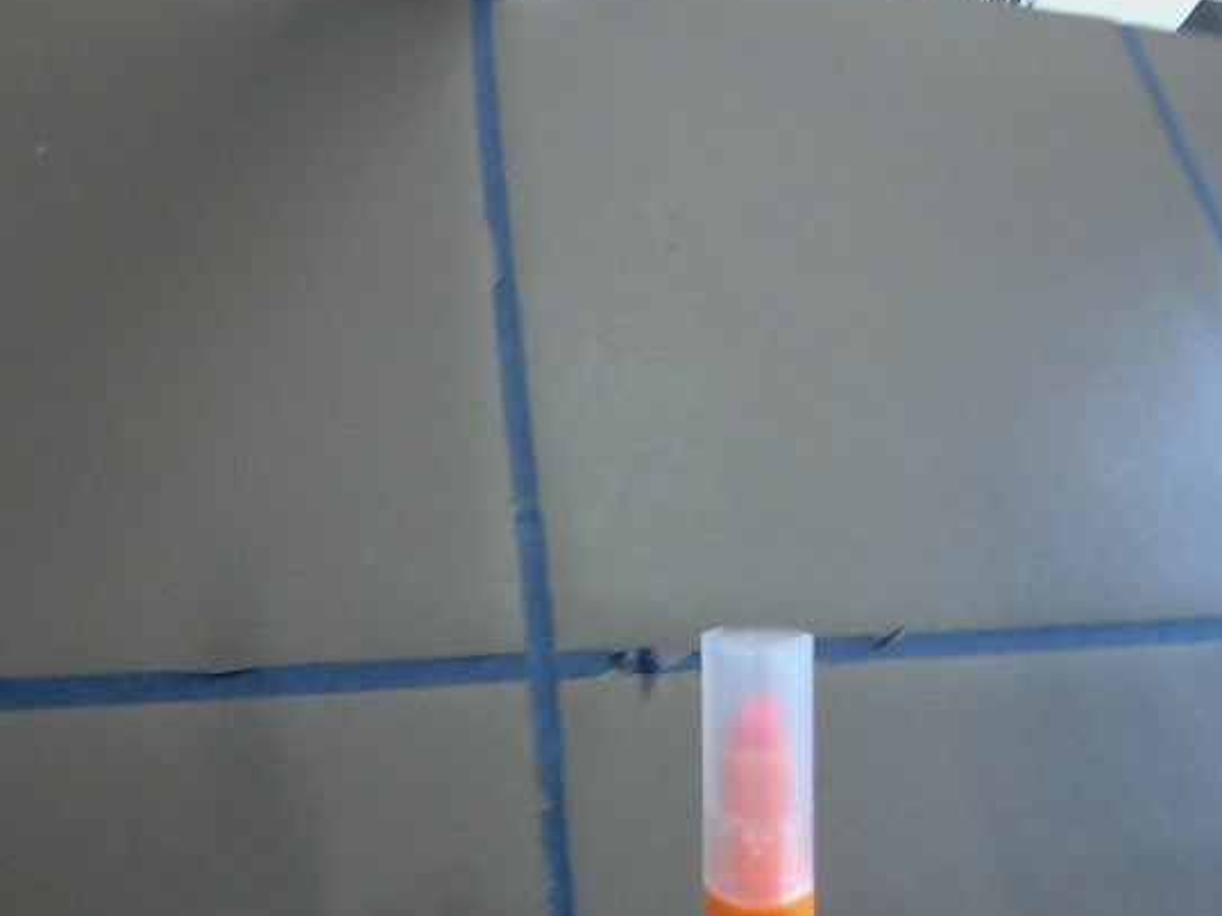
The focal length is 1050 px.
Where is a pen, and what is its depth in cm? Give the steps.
Position in the image: (756, 667)
Opposite edges: (702, 841), (811, 840)
Span in pixels = √((811 − 702)² + (841 − 840)²) = 109 px
Physical span ≈ 1.6 cm
Depth = focal length × physical span ÷ span in pixels = 1050 × 1.6 ÷ 109 = 15.4 cm
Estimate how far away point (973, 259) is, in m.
0.46
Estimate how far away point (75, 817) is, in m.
0.29
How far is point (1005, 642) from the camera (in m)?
0.38
